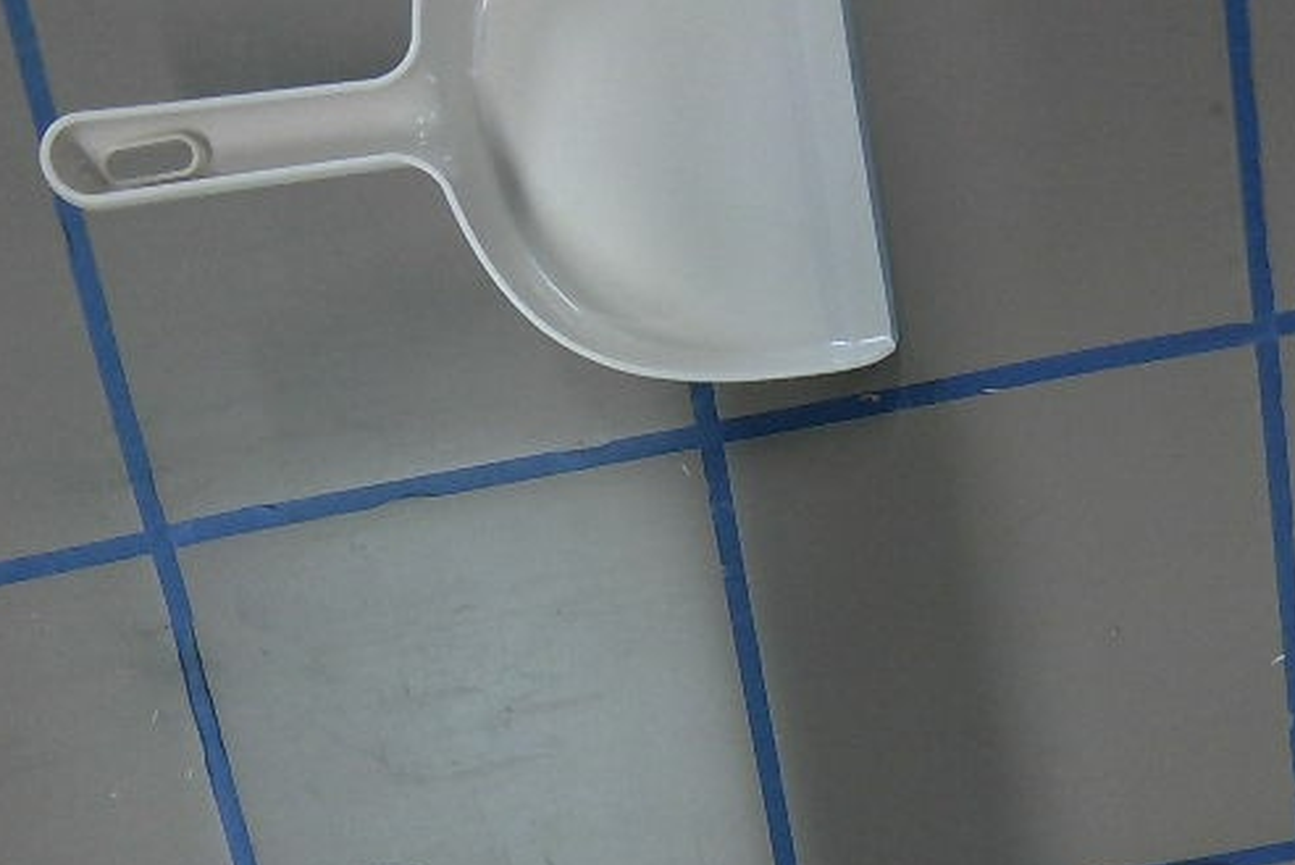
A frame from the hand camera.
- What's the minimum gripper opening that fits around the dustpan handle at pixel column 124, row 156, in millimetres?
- 30 mm
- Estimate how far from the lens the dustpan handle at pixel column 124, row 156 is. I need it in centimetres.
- 41.9 cm
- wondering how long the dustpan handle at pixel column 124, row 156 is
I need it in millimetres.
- 131 mm
